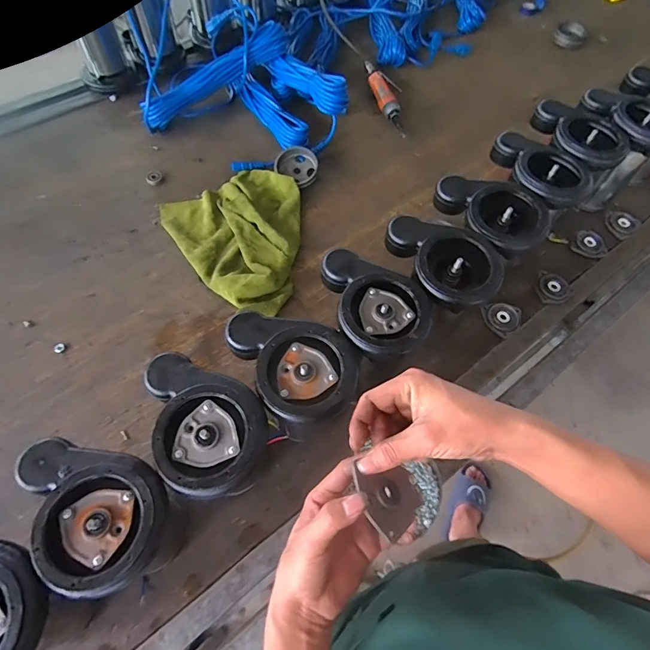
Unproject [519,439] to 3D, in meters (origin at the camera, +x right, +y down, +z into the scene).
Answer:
(0.153, 0.090, 0.324)

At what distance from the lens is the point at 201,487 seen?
412mm

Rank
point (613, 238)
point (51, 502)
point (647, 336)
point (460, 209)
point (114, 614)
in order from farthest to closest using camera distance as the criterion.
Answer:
point (647, 336) → point (613, 238) → point (460, 209) → point (114, 614) → point (51, 502)

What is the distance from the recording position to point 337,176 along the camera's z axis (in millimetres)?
890

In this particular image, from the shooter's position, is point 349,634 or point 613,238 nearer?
point 349,634

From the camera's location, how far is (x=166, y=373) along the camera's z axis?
0.47 m

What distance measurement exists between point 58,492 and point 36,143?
83.9 centimetres

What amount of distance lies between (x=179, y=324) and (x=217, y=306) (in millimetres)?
71

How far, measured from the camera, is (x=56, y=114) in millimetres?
964

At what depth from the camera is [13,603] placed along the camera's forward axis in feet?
1.17

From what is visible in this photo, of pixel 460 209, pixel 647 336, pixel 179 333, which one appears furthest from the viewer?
pixel 647 336

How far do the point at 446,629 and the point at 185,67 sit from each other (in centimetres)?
124.7

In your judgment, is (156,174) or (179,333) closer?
(179,333)

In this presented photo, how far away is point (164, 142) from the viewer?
3.033 ft

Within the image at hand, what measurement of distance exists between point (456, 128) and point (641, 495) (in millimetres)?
886

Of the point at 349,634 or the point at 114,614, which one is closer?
the point at 349,634

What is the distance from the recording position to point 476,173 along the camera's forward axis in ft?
2.96

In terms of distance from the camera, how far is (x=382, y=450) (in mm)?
341

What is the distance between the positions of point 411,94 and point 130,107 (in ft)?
2.18

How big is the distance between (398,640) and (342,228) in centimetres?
67.3

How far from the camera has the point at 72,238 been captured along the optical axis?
77.9cm

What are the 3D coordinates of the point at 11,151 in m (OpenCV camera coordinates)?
(-0.684, -0.377, 0.900)

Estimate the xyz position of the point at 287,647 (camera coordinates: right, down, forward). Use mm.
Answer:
(-30, 256, 328)
